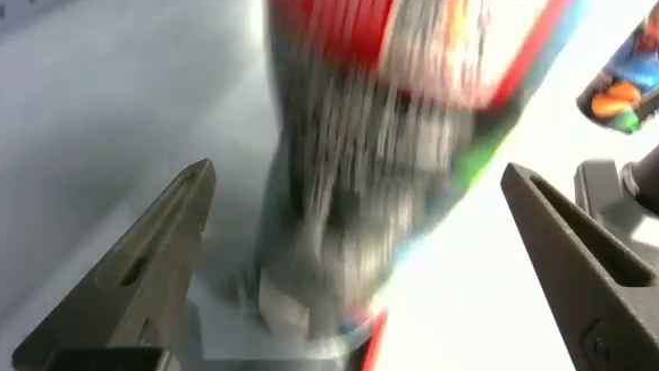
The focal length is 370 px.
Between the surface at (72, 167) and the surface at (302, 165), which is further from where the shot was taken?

surface at (72, 167)

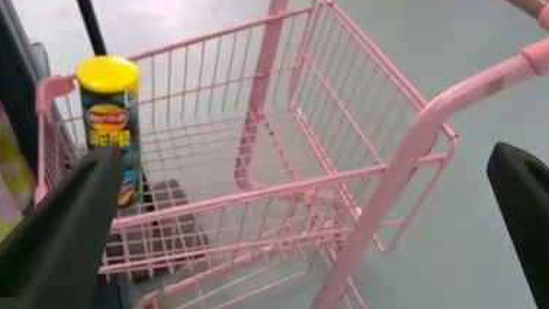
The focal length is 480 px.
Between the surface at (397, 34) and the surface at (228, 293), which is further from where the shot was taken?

surface at (397, 34)

